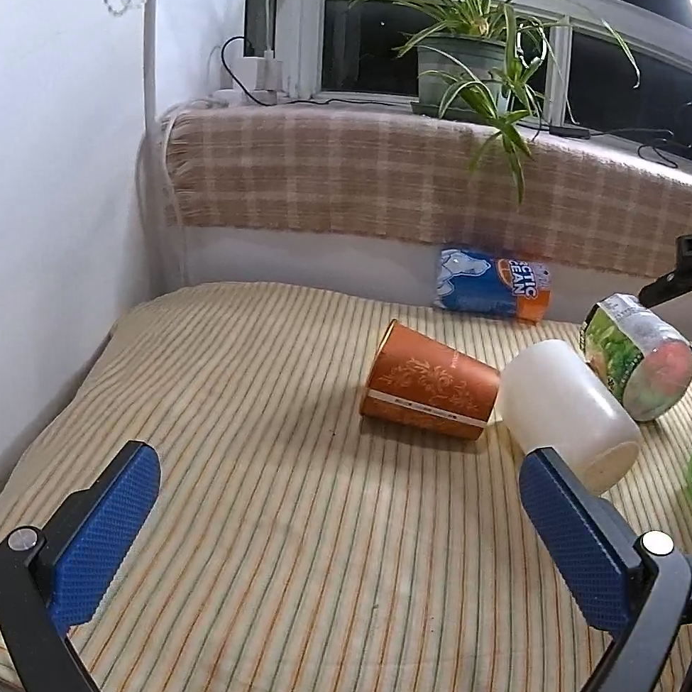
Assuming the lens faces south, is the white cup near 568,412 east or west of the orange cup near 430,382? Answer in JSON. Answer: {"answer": "west"}
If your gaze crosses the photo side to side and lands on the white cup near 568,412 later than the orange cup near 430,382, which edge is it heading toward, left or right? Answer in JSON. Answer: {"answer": "right"}
